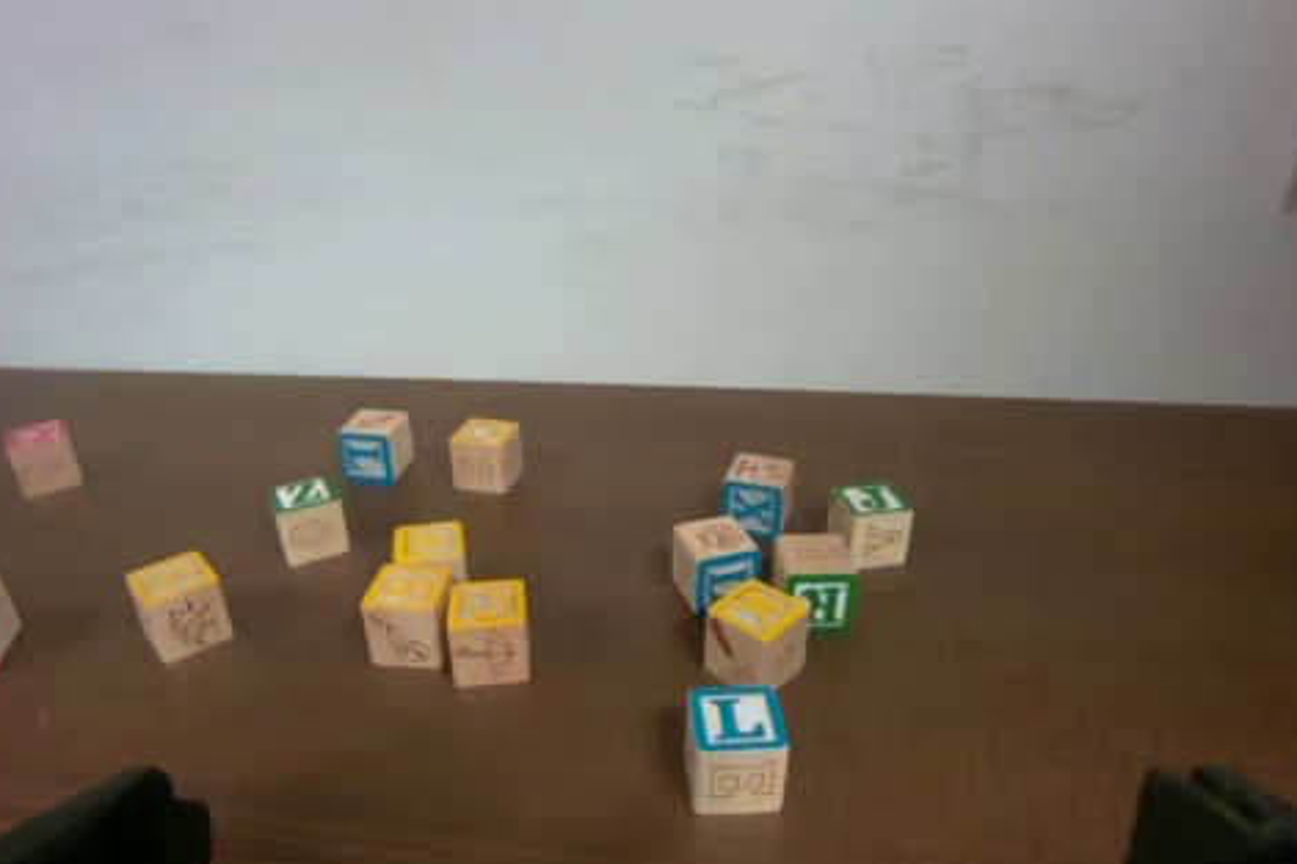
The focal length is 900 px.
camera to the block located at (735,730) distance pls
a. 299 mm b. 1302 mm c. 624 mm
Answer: a
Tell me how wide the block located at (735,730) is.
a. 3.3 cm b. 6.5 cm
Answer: a
